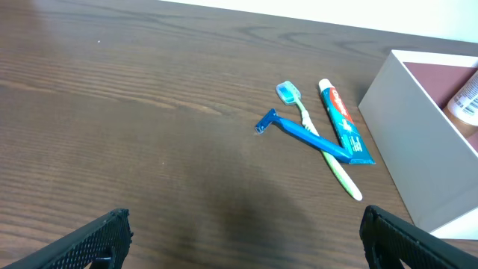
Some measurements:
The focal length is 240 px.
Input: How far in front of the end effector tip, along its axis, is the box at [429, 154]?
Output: 12.0 cm or so.
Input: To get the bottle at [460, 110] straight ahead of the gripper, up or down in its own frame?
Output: Shift down.
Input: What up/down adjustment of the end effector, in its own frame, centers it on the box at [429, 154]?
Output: It's 4.1 cm down in the gripper's frame.
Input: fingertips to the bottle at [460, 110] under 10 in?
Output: No
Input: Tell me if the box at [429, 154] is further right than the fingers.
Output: Yes
